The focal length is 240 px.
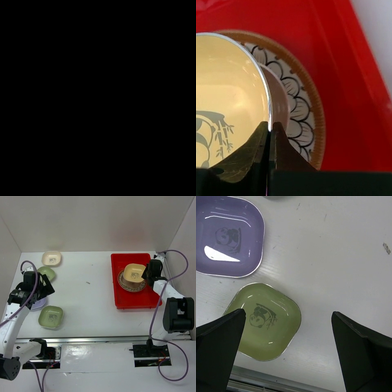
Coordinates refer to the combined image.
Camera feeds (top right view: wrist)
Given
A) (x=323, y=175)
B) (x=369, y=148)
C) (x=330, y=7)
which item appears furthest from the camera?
(x=369, y=148)

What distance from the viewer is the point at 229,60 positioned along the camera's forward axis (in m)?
0.166

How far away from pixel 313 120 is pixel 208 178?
197 mm

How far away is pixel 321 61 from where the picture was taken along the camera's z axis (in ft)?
0.869

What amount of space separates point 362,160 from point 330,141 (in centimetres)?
3.7

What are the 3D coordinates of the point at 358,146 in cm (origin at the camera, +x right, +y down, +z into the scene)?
(6.6, 4.9, 25.0)

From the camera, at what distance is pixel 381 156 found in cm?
23.7

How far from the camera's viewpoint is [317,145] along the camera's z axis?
0.224 metres

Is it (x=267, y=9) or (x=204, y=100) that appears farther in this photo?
(x=267, y=9)

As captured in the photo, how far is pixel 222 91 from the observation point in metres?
0.174

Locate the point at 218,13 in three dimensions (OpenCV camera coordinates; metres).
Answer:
(-0.093, -0.104, 0.287)

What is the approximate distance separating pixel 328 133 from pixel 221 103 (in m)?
0.124

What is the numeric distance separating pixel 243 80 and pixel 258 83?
0.54 inches

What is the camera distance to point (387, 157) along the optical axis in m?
0.189

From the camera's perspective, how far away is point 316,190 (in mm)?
32

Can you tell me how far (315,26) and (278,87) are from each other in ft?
0.311

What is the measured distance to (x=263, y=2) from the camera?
0.281 meters

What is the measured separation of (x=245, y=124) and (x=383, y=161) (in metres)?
0.144

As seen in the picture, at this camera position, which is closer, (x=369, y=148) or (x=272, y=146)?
(x=272, y=146)

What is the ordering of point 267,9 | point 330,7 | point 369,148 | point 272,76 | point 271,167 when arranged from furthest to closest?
point 267,9 > point 369,148 > point 272,76 > point 330,7 > point 271,167

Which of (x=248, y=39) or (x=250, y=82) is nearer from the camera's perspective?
(x=250, y=82)

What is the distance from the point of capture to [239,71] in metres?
0.169

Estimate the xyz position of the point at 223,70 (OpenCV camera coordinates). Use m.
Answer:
(-0.052, -0.021, 0.172)
